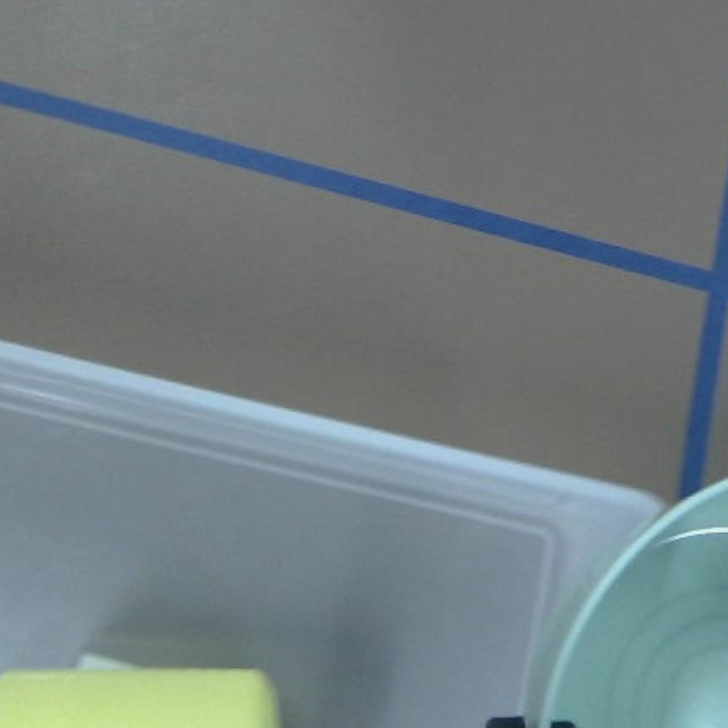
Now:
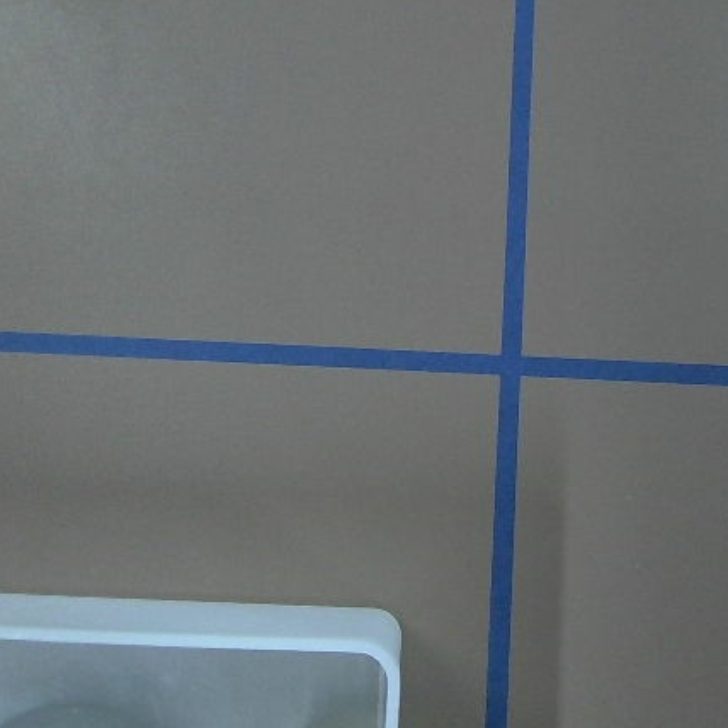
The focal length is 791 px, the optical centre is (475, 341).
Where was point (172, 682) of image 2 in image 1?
[290, 555]
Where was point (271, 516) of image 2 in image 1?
[436, 389]
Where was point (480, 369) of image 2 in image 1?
[689, 281]
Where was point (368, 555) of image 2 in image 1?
[537, 454]
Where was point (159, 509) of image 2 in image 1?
[310, 356]
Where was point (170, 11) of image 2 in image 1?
out of view
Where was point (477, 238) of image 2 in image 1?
[703, 147]
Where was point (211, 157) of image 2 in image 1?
[436, 0]
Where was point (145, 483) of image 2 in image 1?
[300, 325]
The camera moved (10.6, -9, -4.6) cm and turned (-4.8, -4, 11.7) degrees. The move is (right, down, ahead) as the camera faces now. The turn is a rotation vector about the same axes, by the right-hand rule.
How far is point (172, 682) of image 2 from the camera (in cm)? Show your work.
In image 1: (290, 555)
Lens distortion: small
With the camera's turn undone = (290, 555) rotated by (4.8, 4, -11.7) degrees = (389, 510)
Disparity in x = 389 - 172 = 217 px
Pixels from centre = 389 - 475 = -86 px
Depth = (focal length * move right - pixels from centre * move ahead) / disparity = (791 * 10.6 - (-86) * (-4.6)) / 217 = (8384.6 - 395.6) / 217 = 7989 / 217 = 36.8 cm
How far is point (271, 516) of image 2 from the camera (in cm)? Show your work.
In image 1: (436, 389)
Lens distortion: small
With the camera's turn undone = (436, 389) rotated by (4.8, 4, -11.7) degrees = (495, 324)
Disparity in x = 495 - 271 = 224 px
Pixels from centre = 495 - 475 = 20 px
Depth = (focal length * move right - pixels from centre * move ahead) / disparity = (791 * 10.6 - 20 * (-4.6)) / 224 = (8384.6 - (-92)) / 224 = 8476.6 / 224 = 37.8 cm
